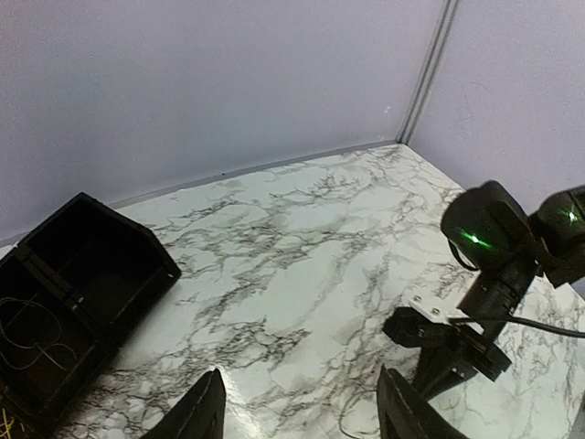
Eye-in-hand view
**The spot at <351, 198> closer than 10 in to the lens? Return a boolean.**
false

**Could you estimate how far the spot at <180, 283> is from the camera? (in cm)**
about 37.4 cm

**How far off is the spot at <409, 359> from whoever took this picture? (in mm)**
about 345 mm

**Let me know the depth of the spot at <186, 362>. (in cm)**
about 30.1 cm

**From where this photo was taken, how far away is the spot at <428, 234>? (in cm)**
about 53.1 cm

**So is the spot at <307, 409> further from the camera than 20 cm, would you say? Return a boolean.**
true

